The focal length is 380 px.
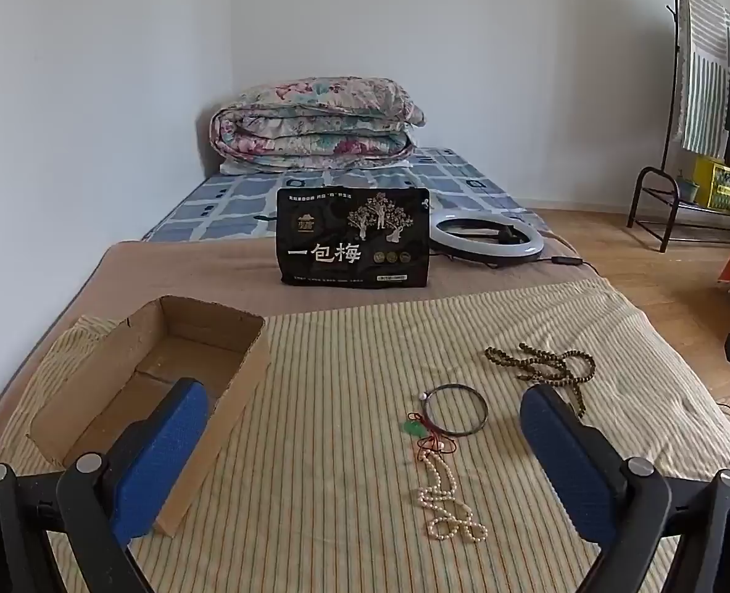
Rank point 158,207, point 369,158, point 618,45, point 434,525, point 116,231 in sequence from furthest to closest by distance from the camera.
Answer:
1. point 618,45
2. point 369,158
3. point 158,207
4. point 116,231
5. point 434,525

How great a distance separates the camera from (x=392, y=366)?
442 mm

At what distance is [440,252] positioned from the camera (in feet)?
2.300

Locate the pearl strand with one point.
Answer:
[445, 497]

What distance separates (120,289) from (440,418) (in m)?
0.556

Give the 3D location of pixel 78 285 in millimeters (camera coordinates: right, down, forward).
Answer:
(-531, -13, 561)

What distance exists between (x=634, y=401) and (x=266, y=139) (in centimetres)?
124.8

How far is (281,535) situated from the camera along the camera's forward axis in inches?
10.40

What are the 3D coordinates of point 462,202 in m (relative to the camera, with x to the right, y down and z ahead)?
(0.271, -0.258, 1.009)

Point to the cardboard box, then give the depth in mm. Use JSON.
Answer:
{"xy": [155, 374], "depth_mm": 399}

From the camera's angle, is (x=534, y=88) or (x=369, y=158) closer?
(x=369, y=158)

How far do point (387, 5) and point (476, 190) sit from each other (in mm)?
1017

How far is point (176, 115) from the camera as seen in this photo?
940 mm

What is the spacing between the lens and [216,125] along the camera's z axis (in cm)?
111.2

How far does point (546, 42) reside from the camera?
56.23 inches

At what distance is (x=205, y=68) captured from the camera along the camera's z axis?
3.652ft

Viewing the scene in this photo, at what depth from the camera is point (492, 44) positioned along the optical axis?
1.446 metres

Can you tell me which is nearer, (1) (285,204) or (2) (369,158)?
(1) (285,204)

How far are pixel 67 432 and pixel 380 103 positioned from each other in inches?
47.56
